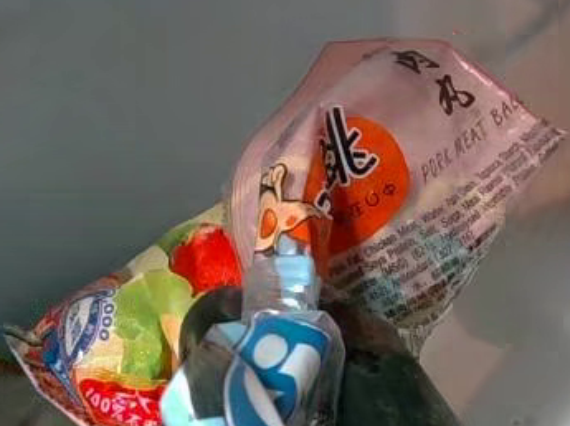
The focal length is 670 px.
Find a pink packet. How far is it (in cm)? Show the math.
Pixel: (397, 141)
Edge pixels: (279, 109), (486, 246)
Size in pixels = sqrt((486 - 279)^2 + (246 - 109)^2) = 248 px
Real size: about 3.9 cm
Depth = focal length * real size / size in pixels = 670 * 3.9 / 248 = 10.5 cm
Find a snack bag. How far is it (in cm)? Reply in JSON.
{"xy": [99, 354], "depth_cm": 11.8}
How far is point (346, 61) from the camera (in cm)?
10.9
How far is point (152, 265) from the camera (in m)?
0.123
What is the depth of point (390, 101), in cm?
10.5
